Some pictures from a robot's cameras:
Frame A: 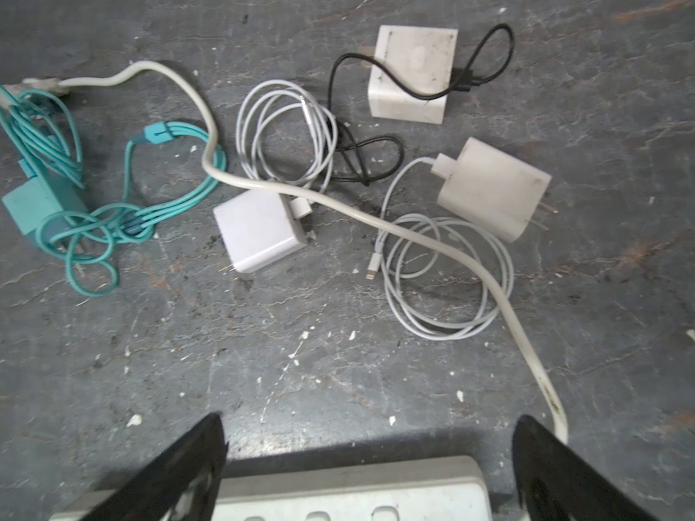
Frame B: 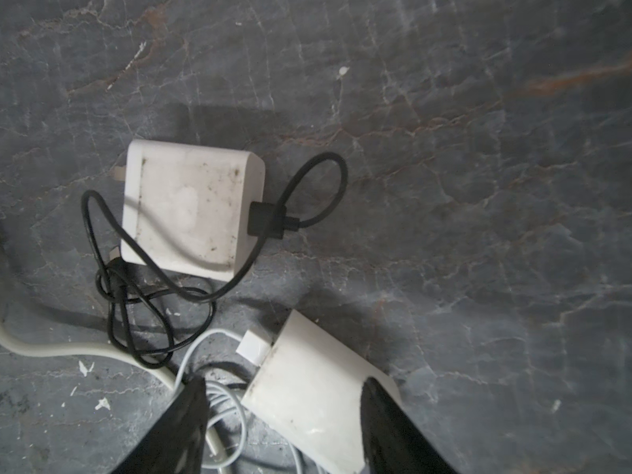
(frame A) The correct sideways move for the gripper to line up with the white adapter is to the right.
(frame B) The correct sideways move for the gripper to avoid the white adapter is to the right.
